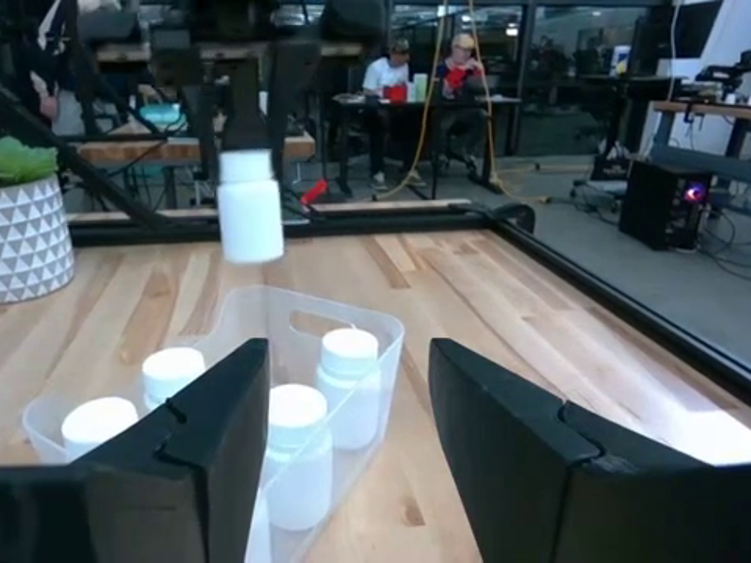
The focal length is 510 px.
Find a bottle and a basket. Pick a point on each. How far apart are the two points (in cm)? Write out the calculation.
Bottle: at (299, 440), depth ~ 25.1 cm
Basket: at (271, 313), depth ~ 38.4 cm
Gap across the image ~ 6.0 cm
Depth gap = 38.4 - 25.1 = 13.3 cm
Straight-line distance = sqrt(gap across the image**2 + depth gap**2) = sqrt(6.0**2 + 13.3**2) = 14.6 cm
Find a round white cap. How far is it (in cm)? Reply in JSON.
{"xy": [348, 344], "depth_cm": 31.9}
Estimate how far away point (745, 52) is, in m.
3.065
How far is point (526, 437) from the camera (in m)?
0.068
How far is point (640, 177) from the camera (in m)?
3.086
